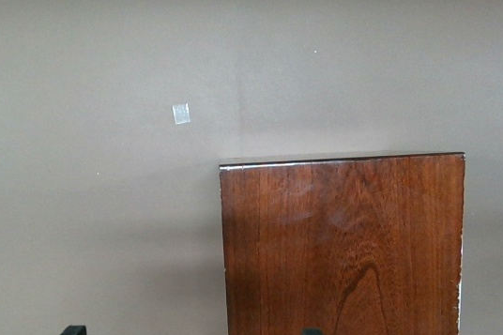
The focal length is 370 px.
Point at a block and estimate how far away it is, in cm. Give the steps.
Position in the image: (342, 244)
Edges: (226, 291), (459, 282)
Size in pixels = √((459 - 226)² + (291 - 282)²) = 233 px
Physical size ≈ 25.3 cm
Depth = focal length × physical size / size in pixels = 370 × 25.3 / 233 = 40.2 cm
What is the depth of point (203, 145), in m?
0.58
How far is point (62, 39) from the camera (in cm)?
55.8
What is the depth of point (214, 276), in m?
0.61
